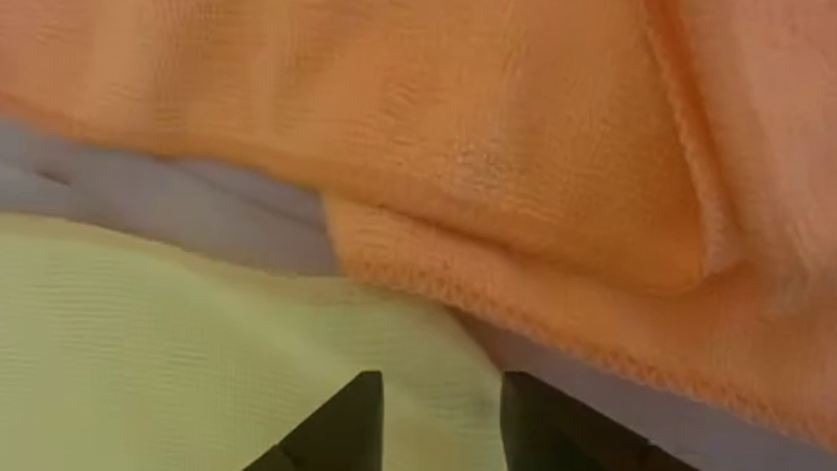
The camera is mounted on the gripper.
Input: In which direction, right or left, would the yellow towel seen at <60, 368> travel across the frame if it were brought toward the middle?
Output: right
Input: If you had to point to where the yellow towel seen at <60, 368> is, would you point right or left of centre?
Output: left
